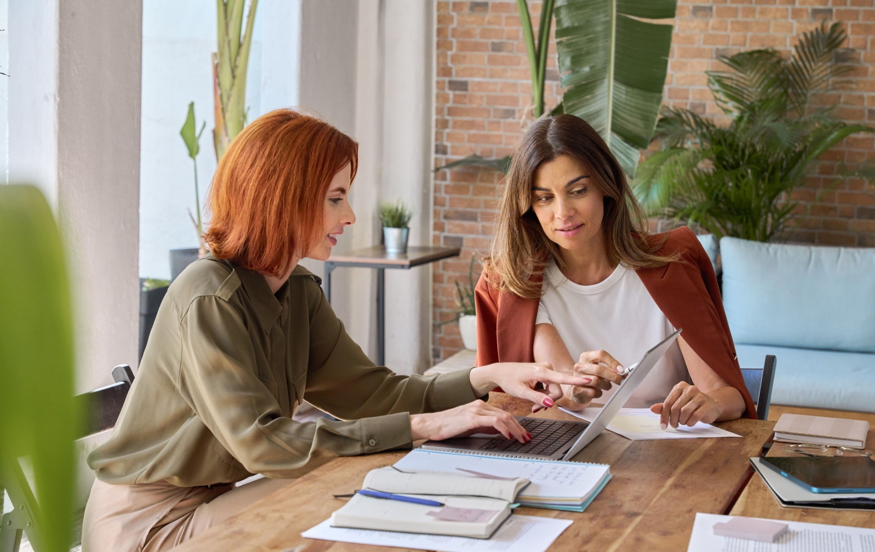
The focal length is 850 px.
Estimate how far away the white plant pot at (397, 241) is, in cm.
441.0
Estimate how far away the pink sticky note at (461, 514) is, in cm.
104.7
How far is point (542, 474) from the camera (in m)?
1.252
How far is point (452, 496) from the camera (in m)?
1.080
